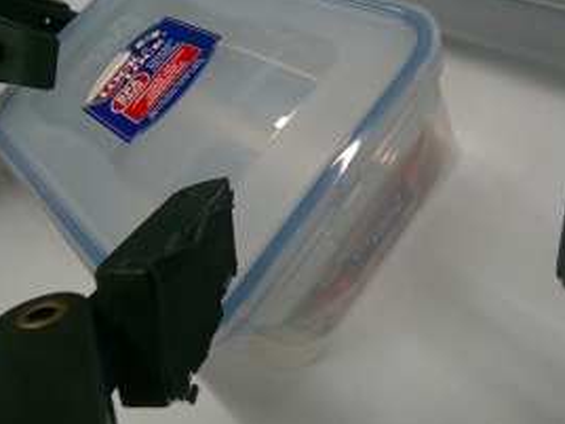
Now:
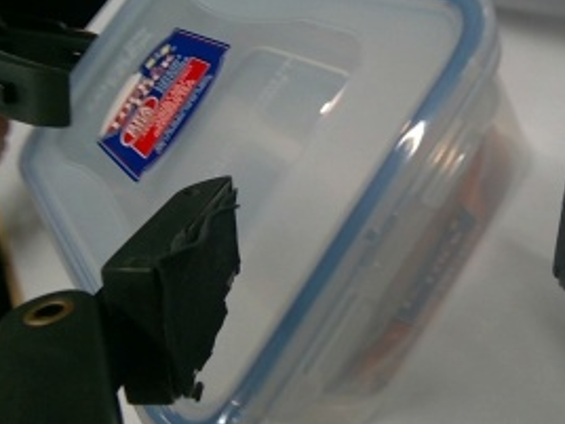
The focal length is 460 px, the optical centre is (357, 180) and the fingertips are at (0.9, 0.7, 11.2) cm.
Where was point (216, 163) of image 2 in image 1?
[200, 141]
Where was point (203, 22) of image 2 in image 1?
[192, 14]
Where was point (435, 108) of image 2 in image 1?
[394, 96]
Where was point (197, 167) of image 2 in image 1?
[184, 140]
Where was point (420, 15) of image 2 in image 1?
[384, 30]
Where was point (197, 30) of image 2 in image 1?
[188, 20]
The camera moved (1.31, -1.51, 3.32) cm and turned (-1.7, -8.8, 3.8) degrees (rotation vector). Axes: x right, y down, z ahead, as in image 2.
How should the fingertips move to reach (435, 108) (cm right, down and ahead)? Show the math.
Match in image 1: (394, 96)
Lens distortion: small
Without the rotation = (394, 96) rotated by (1.7, 8.8, -3.8) degrees = (461, 75)
Parallax in y = 75 - 108 = -33 px
Pixels from centre = 75 - 180 = -105 px
Depth = (focal length * move down - pixels from centre * move ahead) / parallax = (460 * (-1.51) - (-105) * 3.32) / (-33) = (-694.6 - (-348.6)) / (-33) = -346 / (-33) = 10.5 cm
Right of the camera = (x - centre x) * depth / focal length = (435 - 357) * 10.5 / 460 = 1.8 cm
Down from the camera = (y - centre y) * depth / focal length = (108 - 180) * 10.5 / 460 = -1.6 cm
From the fingertips = (right, down, depth) - fingertips = (1.8, -1.6, 10.5) - (0.9, 0.7, 11.2) = (0.9, -2.3, -0.7) cm
Between the fingers? no
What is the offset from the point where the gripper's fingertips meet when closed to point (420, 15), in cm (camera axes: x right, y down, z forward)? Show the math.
Match in image 1: (384, 30)
Lens distortion: small
Without the rotation = (384, 30) rotated by (1.7, 8.8, -3.8) degrees = (446, 8)
Parallax in x = 446 - 420 = 26 px
Pixels from centre = 446 - 357 = 89 px
Depth = (focal length * move right - pixels from centre * move ahead) / parallax = (460 * 1.31 - 89 * 3.32) / 26 = (602.6 - 295.48) / 26 = 307.12 / 26 = 11.8 cm
Right of the camera = (x - centre x) * depth / focal length = (420 - 357) * 11.8 / 460 = 1.6 cm
Down from the camera = (y - centre y) * depth / focal length = (15 - 180) * 11.8 / 460 = -4.2 cm
From the fingertips = (right, down, depth) - fingertips = (1.6, -4.2, 11.8) - (0.9, 0.7, 11.2) = (0.7, -4.9, 0.6) cm
Between the fingers? no
